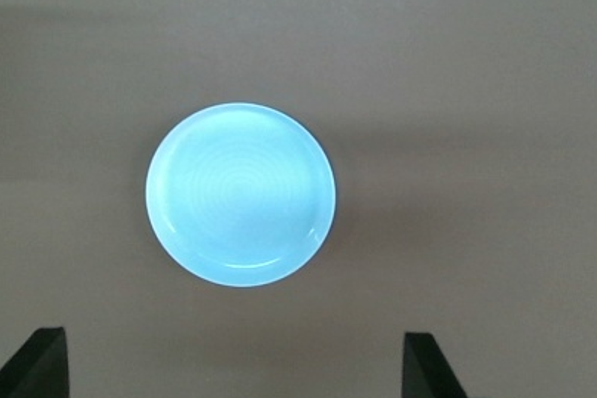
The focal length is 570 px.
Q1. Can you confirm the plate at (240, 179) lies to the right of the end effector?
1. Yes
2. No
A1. 2.

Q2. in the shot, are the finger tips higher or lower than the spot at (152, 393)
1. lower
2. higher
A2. 2.

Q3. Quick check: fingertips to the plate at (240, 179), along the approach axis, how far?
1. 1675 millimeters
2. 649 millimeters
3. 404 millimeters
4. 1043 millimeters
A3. 3.

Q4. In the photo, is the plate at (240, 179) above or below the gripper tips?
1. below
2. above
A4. 2.

